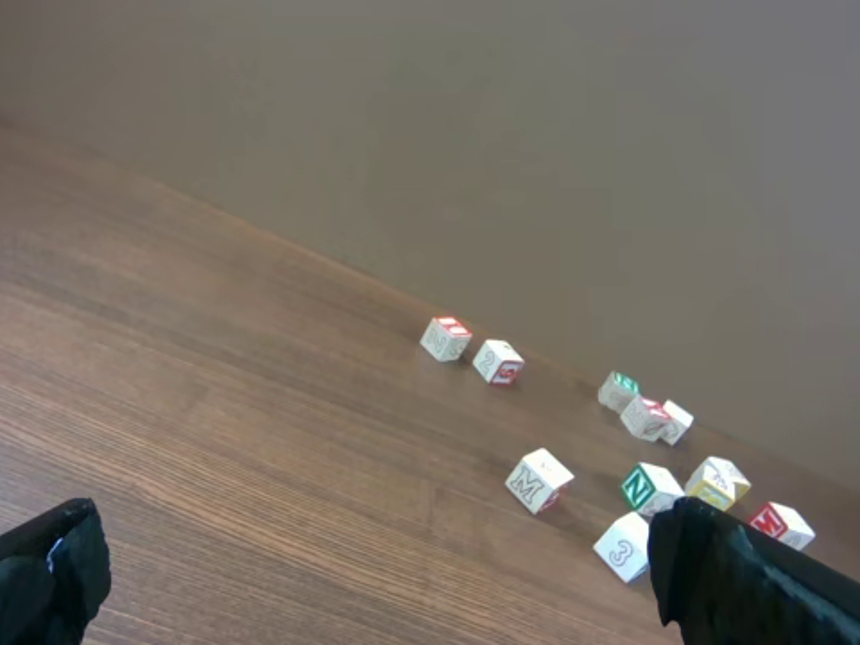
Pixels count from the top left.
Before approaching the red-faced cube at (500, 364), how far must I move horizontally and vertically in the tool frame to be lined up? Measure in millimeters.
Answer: To line the gripper up with the red-faced cube at (500, 364) in its own frame, it should move 100 mm right and 193 mm down.
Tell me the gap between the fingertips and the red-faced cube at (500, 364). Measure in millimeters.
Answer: About 445 mm from the red-faced cube at (500, 364).
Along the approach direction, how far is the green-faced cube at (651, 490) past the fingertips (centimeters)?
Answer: Roughly 27.4 cm.
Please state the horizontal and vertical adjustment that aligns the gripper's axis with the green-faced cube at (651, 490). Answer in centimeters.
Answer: The gripper should go 20.2 cm right and 23.9 cm down.
